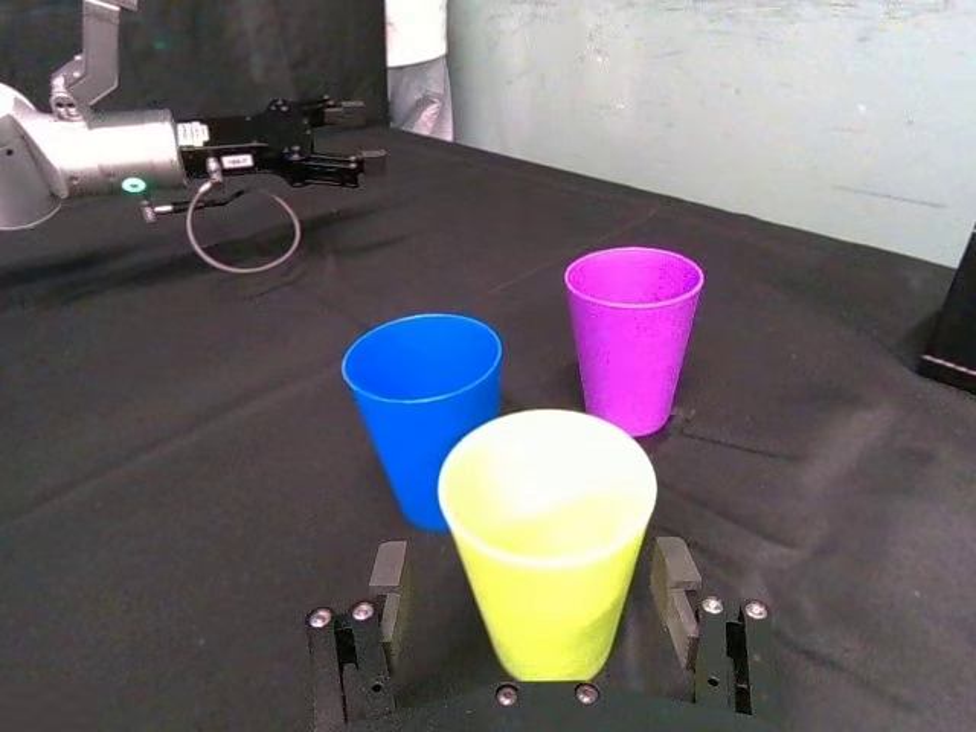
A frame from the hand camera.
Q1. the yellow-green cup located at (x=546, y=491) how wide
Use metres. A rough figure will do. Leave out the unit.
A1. 0.06

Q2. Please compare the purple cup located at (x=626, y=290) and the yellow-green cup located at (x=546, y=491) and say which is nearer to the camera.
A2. yellow-green cup

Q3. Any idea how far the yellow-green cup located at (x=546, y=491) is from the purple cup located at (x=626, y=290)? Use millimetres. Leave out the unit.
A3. 154

